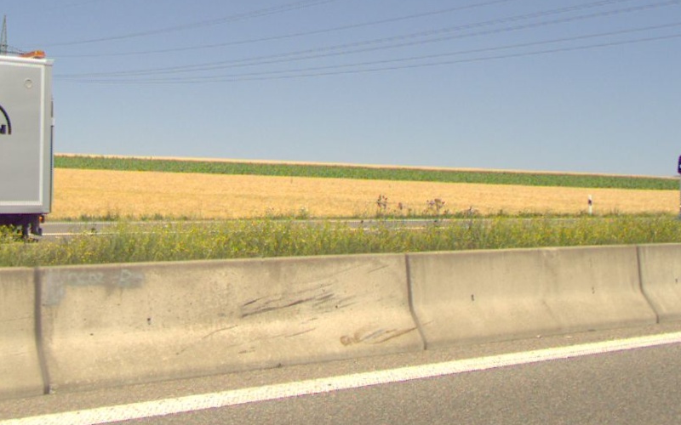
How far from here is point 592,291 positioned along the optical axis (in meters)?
9.55

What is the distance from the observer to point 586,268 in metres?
9.56

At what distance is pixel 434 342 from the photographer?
7678 mm

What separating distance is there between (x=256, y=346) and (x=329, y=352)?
2.37 ft

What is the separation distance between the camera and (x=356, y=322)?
7.36 m

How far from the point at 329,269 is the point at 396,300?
32.1 inches

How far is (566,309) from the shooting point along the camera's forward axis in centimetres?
912

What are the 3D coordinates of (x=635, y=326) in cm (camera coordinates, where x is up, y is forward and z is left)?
(-108, 909, -284)

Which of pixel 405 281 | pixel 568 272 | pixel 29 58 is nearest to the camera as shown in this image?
pixel 405 281

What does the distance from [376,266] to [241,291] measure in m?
1.46

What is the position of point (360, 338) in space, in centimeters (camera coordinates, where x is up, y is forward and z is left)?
(-102, 723, -14)

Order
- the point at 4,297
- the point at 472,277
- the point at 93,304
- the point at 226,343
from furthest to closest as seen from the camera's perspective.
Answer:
the point at 472,277 → the point at 226,343 → the point at 93,304 → the point at 4,297

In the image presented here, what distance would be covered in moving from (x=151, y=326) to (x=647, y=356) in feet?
13.9

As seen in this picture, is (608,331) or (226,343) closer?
(226,343)

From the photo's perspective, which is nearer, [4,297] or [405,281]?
[4,297]

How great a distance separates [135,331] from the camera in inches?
236

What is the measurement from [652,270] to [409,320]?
3992 mm

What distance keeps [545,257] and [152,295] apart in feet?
15.0

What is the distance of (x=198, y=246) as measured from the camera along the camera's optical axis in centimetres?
699

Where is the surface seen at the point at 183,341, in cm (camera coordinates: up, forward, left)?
(-92, 613, 116)

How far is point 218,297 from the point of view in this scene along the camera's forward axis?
653 centimetres

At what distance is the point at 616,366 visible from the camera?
7.19 metres

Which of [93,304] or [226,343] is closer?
[93,304]
